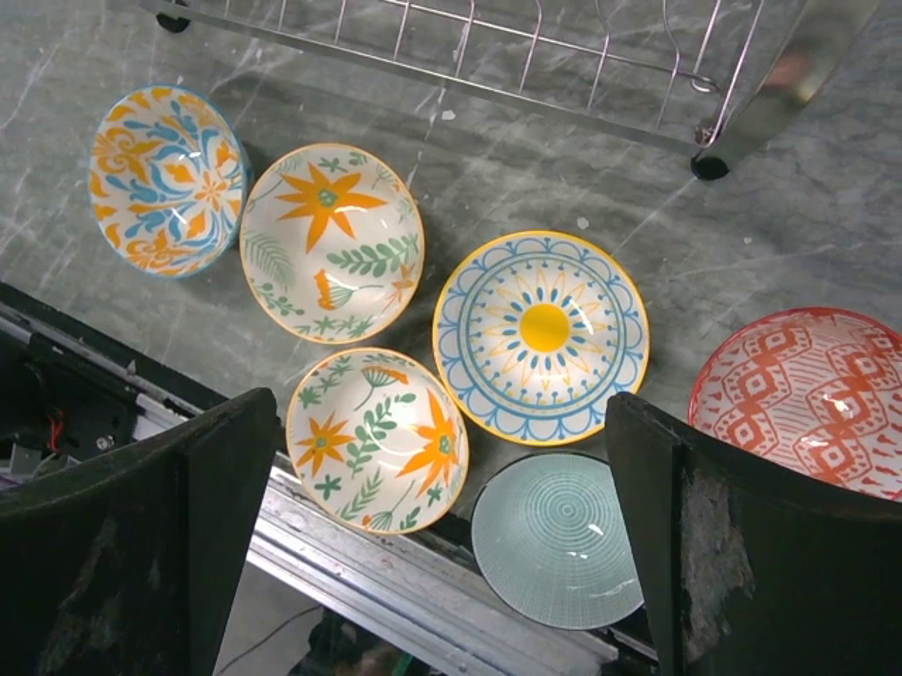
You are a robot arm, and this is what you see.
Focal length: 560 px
Which is closer to the fingertips of the gripper in this image, the floral bowl seen at x=171, y=169 or the dish rack seen at x=658, y=83? The dish rack
Which sideways move, left or right, gets the gripper away from the orange-flower bowl seen at x=377, y=433? Right
If someone slid the floral bowl seen at x=171, y=169 over to the orange-flower bowl seen at x=377, y=433, would it travel up or down in the frame? Down
Hey, if I nudge the gripper 8cm forward, are the fingertips going to end up short of the orange-flower bowl seen at x=377, y=433? Write 1 for yes and 0 for no. 1
